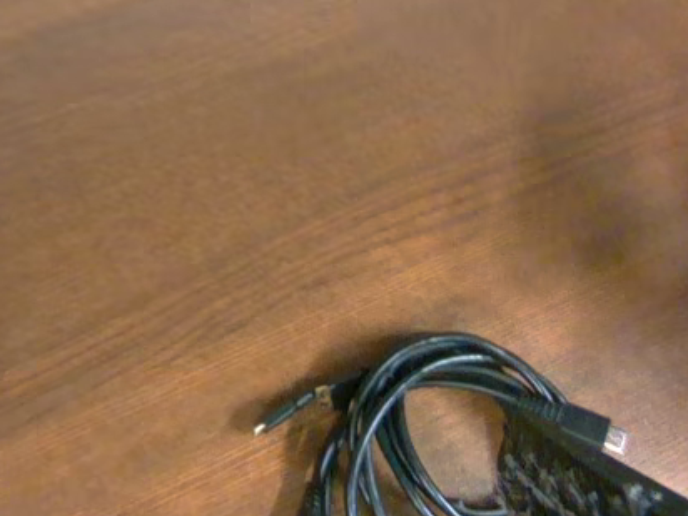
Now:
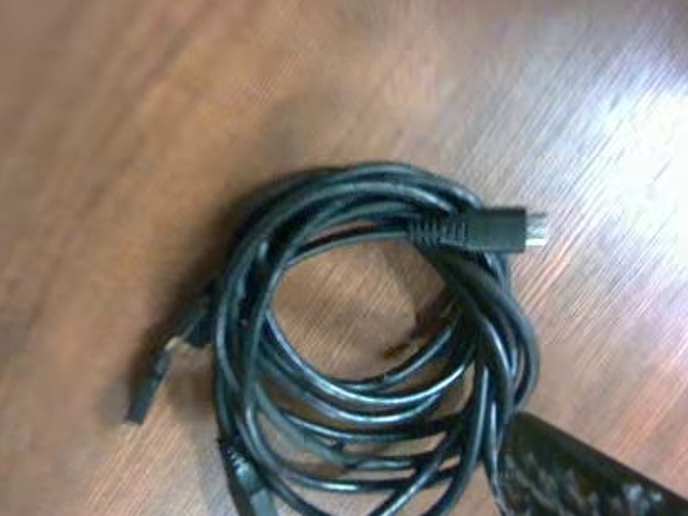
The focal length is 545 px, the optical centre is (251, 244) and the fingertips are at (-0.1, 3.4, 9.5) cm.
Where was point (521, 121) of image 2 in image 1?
[619, 391]
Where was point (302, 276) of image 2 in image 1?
[422, 406]
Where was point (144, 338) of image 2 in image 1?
[295, 382]
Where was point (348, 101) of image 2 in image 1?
[500, 316]
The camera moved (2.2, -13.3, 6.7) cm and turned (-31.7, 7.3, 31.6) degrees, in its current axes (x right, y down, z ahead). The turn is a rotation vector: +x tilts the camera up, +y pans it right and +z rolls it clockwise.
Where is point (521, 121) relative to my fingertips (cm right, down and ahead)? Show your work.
In image 1: (619, 391)
Lens distortion: small
Corrected for the turn = (619, 391) rotated by (31.7, -7.3, -31.6) degrees = (497, -110)
Shift in y = -110 − 121 = -231 px
Pixels from centre = -110 − 244 = -354 px
Depth = (focal length × move down − pixels from centre × move ahead) ÷ shift = (545 × (-13.3) − (-354) × 6.7) ÷ (-231) = (-7248.5 − (-2371.8)) ÷ (-231) = -4876.7 ÷ (-231) = 21.1 cm
Right of the camera ≈ 10.6 cm
Down from the camera ≈ -4.8 cm
Offset = (right, down, depth) − fingertips = (10.6, -4.8, 21.1) − (-0.1, 3.4, 9.5) = (10.7, -8.2, 11.6) cm
Between the fingers? no
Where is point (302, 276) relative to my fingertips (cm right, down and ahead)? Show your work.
In image 1: (422, 406)
Lens distortion: small
Corrected for the turn = (422, 406) rotated by (31.7, -7.3, -31.6) degrees = (330, 15)
Shift in y = 15 − 276 = -261 px
Pixels from centre = 15 − 244 = -229 px
Depth = (focal length × move down − pixels from centre × move ahead) ÷ shift = (545 × (-13.3) − (-229) × 6.7) ÷ (-261) = (-7248.5 − (-1534.3)) ÷ (-261) = -5714.2 ÷ (-261) = 21.9 cm
Right of the camera = (x − centre x) × depth ÷ focal length = (302 − 251) × 21.9 ÷ 545 = 2.0 cm
Down from the camera = (y − centre y) × depth ÷ focal length = (276 − 244) × 21.9 ÷ 545 = 1.3 cm
Offset = (right, down, depth) − fingertips = (2.0, 1.3, 21.9) − (-0.1, 3.4, 9.5) = (2.1, -2.1, 12.4) cm
Between the fingers? no
